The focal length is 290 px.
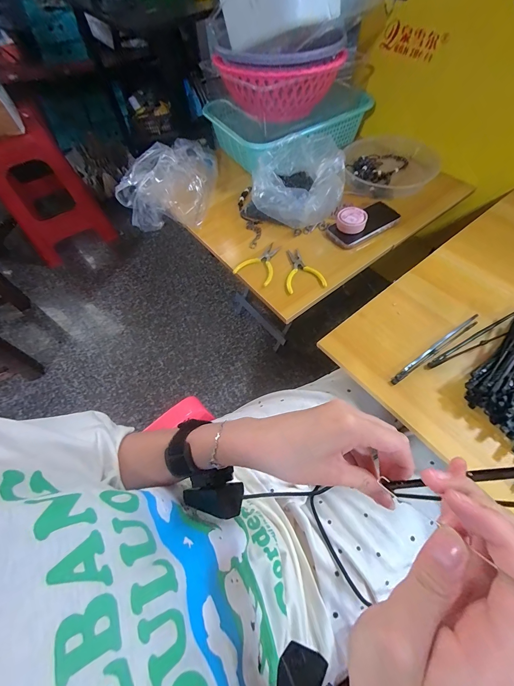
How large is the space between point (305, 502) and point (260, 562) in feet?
0.446

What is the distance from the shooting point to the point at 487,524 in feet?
0.411

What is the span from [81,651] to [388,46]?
3.428 feet

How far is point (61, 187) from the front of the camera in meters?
1.359

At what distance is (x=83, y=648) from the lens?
0.517 feet

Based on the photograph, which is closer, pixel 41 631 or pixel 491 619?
pixel 491 619

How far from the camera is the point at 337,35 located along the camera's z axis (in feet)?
1.945

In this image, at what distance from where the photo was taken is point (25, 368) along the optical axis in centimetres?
102.9

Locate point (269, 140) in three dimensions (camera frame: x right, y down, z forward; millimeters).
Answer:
(28, -455, 657)

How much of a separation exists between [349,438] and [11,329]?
4.751ft

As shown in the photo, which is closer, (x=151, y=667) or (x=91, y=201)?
(x=151, y=667)

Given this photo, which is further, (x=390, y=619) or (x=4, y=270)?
(x=4, y=270)

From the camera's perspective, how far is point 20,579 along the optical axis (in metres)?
0.161

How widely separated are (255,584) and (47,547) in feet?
0.725

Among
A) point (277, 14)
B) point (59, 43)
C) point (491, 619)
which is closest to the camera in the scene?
point (491, 619)

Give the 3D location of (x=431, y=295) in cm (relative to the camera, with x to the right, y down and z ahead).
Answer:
(29.2, -8.0, 48.9)

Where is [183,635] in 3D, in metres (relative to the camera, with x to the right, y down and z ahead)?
(-0.050, 0.198, 0.198)

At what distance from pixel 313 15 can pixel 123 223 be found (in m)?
1.223

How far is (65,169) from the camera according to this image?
1314mm

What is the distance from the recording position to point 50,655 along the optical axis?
0.148 metres

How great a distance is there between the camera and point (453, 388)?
0.407m

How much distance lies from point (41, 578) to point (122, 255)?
4.639 ft

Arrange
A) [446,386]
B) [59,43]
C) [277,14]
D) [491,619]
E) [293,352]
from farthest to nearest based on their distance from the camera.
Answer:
[59,43], [293,352], [277,14], [446,386], [491,619]
